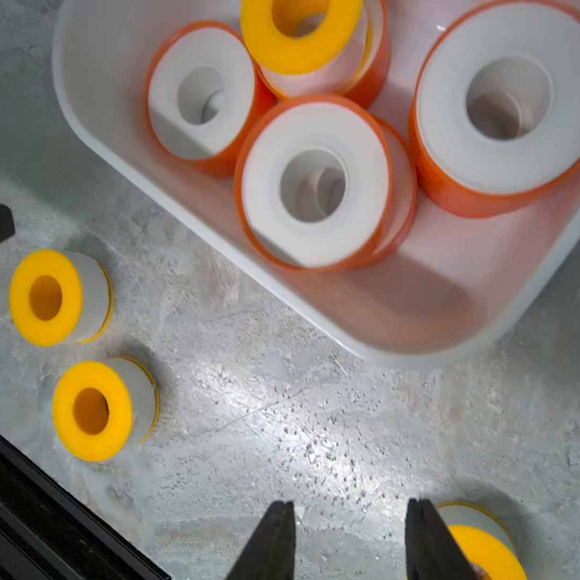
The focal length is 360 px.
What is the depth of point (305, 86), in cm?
17.0
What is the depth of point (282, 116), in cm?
16.1
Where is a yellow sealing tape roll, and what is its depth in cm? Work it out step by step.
Position in the image: (287, 54)
Edges: (243, 37), (351, 37)
Apparent size = 351 - 243 = 108 px
Real size ≈ 5.2 cm
Distance = focal length × real size / apparent size = 360 × 5.2 / 108 = 17.3 cm
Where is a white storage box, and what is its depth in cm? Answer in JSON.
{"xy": [414, 311], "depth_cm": 19.5}
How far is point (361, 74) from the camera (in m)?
0.174
